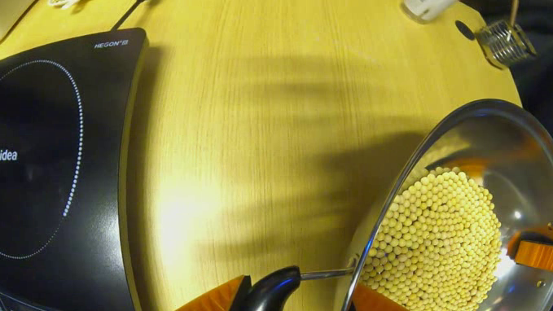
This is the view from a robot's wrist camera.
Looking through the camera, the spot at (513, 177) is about 18.5 cm away.
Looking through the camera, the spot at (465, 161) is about 20.4 cm away.
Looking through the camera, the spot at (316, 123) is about 24.3 cm away.
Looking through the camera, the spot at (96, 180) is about 15.5 cm away.
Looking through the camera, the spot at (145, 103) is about 22.0 cm away.
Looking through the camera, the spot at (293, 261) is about 21.2 cm away.
